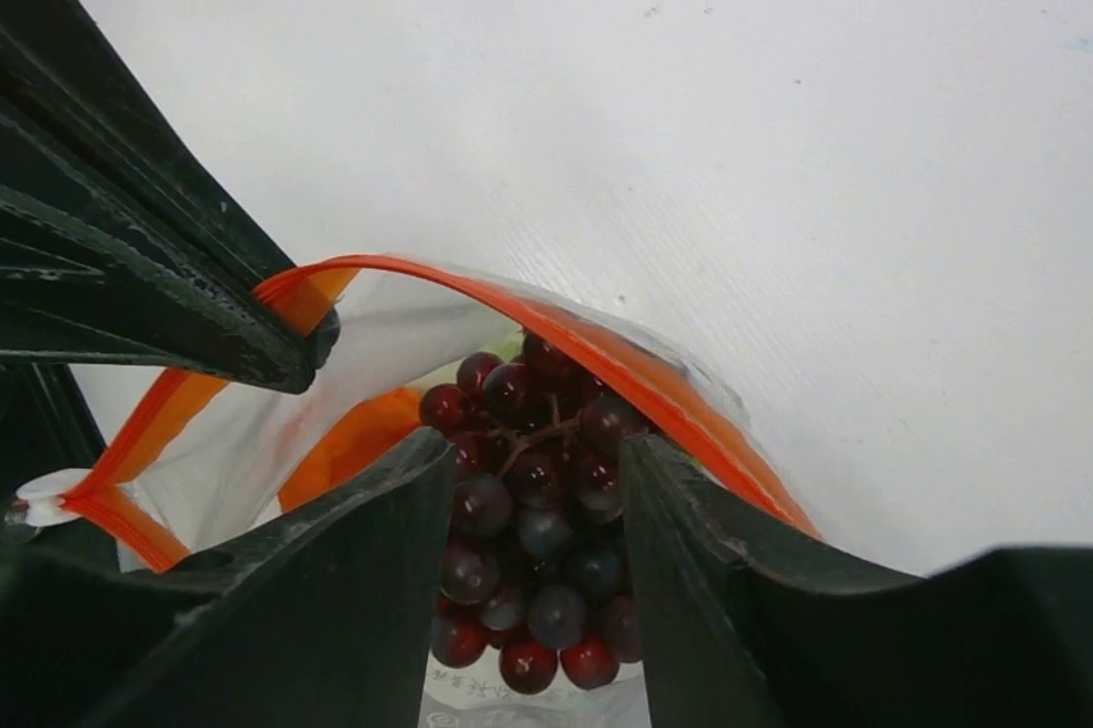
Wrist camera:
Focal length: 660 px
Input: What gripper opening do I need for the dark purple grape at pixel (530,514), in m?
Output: Approximately 0.018 m.
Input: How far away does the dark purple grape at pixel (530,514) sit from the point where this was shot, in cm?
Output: Somewhere near 22.0 cm.
